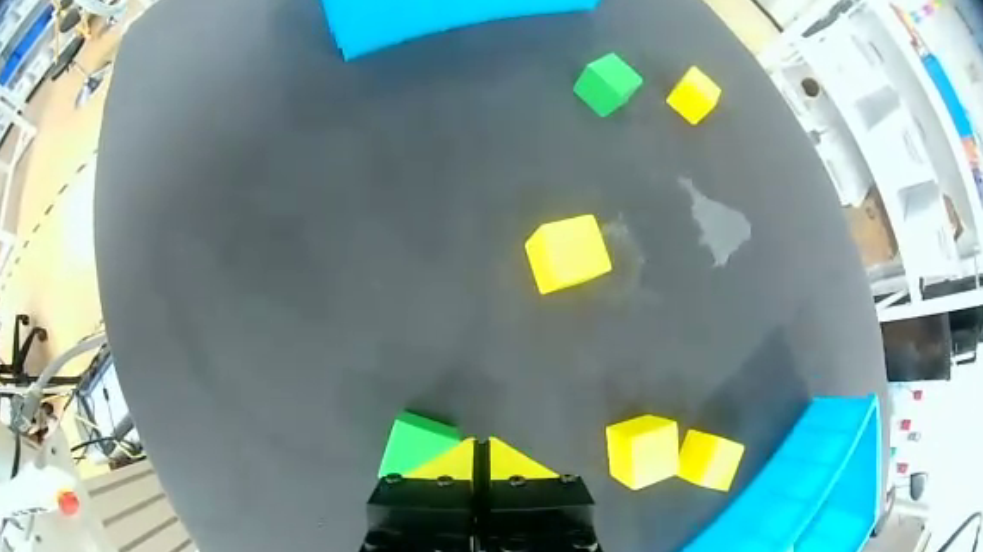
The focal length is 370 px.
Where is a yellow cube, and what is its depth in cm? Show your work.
Location: (568, 251)
Edge pixels: (558, 221), (576, 284)
Size in pixels = √((576 − 558)² + (284 − 221)²) = 66 px
Actual size ≈ 3.1 cm
Depth = focal length × actual size ÷ size in pixels = 370 × 3.1 ÷ 66 = 17.4 cm
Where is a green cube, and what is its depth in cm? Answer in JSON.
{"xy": [417, 442], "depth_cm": 14.7}
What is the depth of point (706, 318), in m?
0.203
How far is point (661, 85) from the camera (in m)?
0.222
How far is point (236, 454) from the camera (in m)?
0.159
